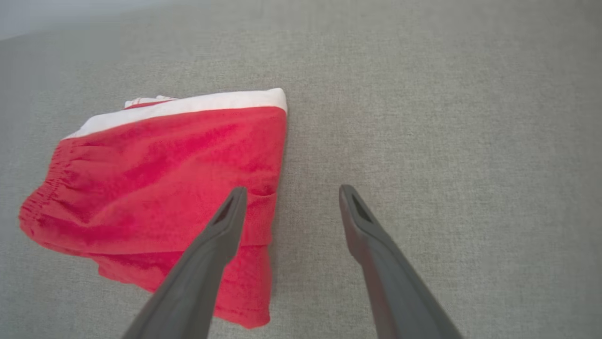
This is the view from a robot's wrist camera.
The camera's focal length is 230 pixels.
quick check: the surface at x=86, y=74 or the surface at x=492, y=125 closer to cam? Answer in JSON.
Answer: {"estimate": "surface at x=492, y=125"}
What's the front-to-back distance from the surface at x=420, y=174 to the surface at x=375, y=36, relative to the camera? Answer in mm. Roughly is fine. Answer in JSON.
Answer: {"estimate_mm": 37}
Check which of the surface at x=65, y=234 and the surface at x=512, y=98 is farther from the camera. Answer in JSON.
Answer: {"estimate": "surface at x=512, y=98"}
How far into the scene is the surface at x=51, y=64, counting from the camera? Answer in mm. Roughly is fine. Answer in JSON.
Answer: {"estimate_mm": 268}
